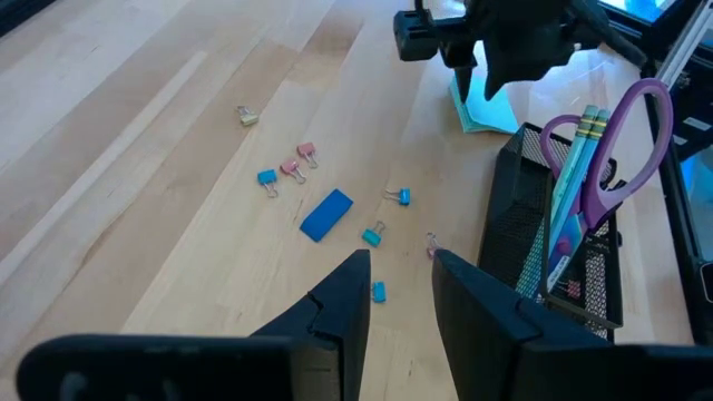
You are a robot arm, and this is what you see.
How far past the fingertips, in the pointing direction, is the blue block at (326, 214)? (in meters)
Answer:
0.190 m.
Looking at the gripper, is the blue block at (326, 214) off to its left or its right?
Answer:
Left.
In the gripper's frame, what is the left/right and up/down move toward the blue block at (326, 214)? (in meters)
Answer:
0.039 m to the left / 0.058 m down.
